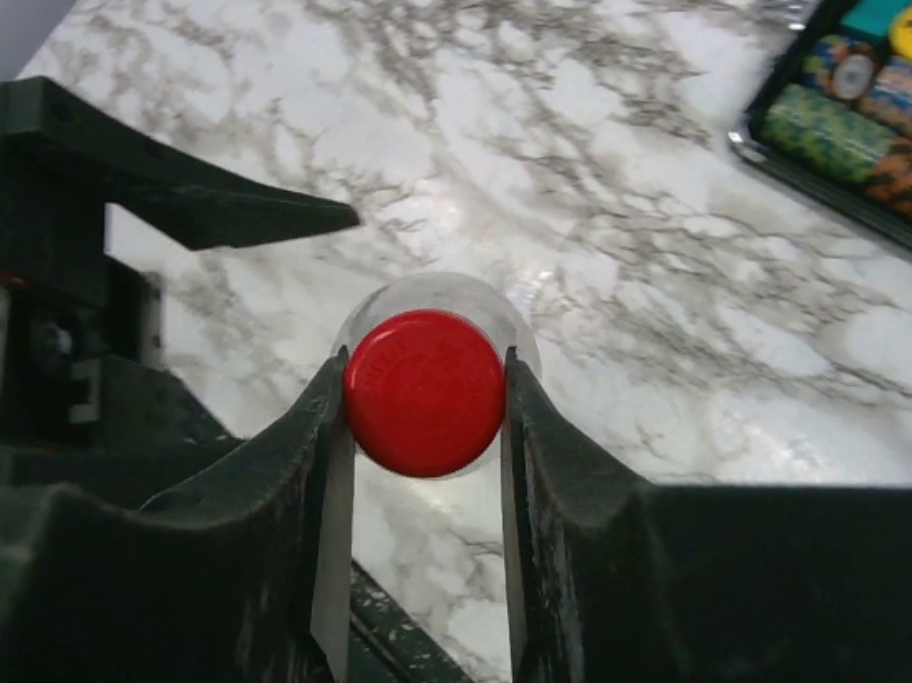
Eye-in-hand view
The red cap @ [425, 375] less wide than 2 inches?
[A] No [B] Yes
B
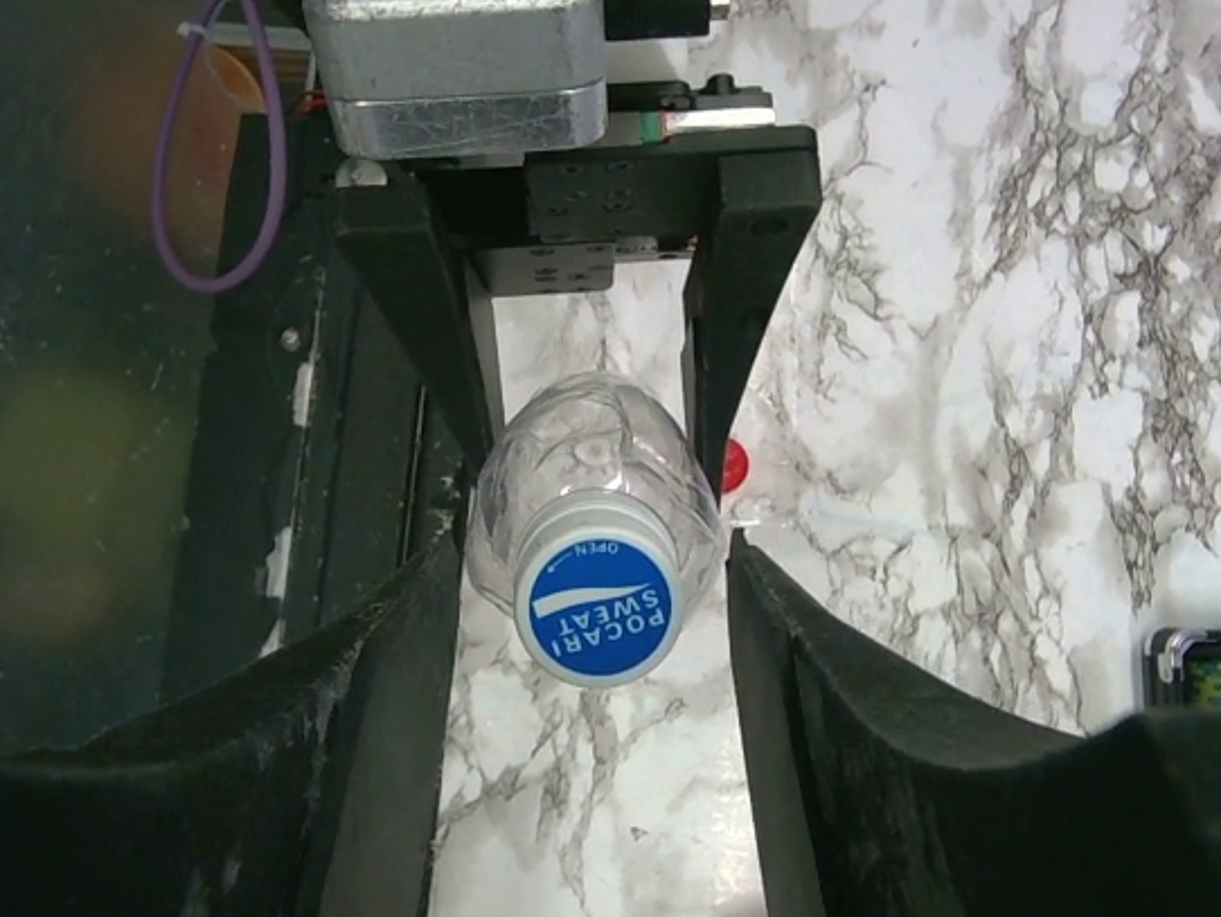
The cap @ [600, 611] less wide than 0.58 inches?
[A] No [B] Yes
A
